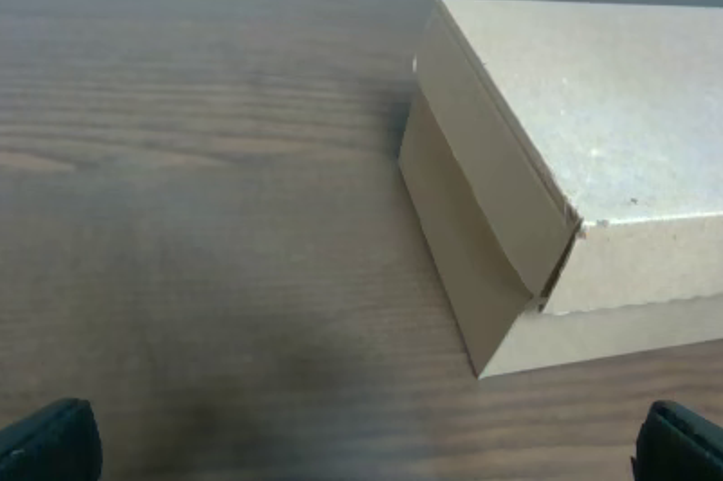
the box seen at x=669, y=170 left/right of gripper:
right
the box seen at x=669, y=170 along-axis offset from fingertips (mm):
111
